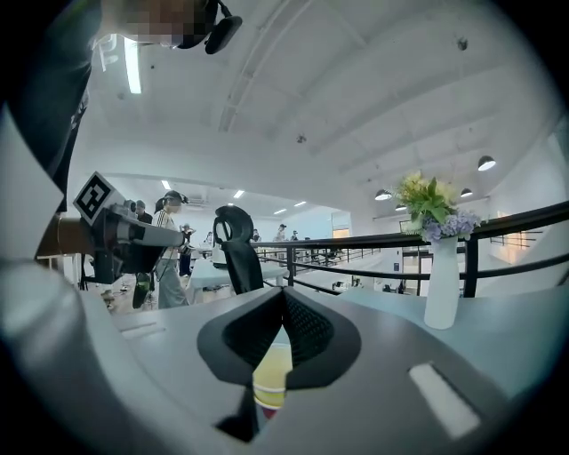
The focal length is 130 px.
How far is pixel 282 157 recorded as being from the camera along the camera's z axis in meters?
3.391

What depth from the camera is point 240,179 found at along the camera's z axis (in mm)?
2906

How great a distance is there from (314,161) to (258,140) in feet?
6.041

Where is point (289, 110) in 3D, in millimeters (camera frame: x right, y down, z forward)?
(72, -2299, 2280)

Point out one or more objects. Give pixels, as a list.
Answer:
- cup (272, 383)

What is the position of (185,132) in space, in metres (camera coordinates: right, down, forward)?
(-2.074, -1.871, 2.089)

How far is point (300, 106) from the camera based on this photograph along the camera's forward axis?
2176mm

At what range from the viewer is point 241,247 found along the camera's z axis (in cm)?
44.0

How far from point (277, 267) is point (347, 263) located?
13.048 feet

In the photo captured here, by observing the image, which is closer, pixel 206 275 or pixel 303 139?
pixel 206 275

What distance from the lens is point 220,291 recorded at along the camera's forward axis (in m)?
2.569

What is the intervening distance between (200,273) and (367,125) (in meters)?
4.168

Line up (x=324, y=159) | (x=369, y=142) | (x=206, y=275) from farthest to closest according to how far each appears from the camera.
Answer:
(x=324, y=159) > (x=369, y=142) > (x=206, y=275)

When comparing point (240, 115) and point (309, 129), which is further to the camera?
point (309, 129)

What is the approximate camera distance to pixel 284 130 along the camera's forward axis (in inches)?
110.75

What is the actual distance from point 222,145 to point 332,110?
97.11 inches

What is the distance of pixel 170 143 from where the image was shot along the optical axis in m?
1.970

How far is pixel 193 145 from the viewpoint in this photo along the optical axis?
2.236 m
